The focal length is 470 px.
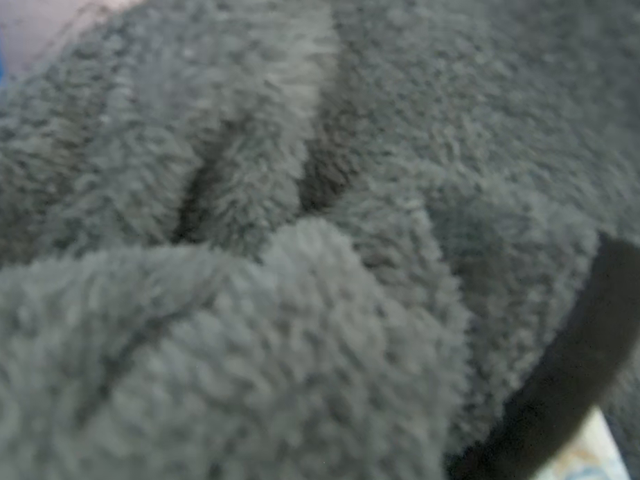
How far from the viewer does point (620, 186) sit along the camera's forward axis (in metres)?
0.09

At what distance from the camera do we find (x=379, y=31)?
0.08 meters

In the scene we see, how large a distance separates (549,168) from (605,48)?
2.0 cm

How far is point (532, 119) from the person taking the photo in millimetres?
87

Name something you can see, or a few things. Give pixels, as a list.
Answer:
- cloth [285,263]

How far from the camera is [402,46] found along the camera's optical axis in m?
0.08

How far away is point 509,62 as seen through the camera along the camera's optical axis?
86 mm

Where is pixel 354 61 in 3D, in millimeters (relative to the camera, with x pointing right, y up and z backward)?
(5, 29, -83)

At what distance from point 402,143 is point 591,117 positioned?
0.03 metres

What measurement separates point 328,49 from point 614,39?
1.81 inches

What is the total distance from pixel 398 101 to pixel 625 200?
0.132 ft

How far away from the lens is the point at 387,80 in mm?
84

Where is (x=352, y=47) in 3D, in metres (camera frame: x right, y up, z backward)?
(0.005, 0.032, -0.083)

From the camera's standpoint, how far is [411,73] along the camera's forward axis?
0.08 metres

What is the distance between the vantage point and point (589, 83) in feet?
0.29
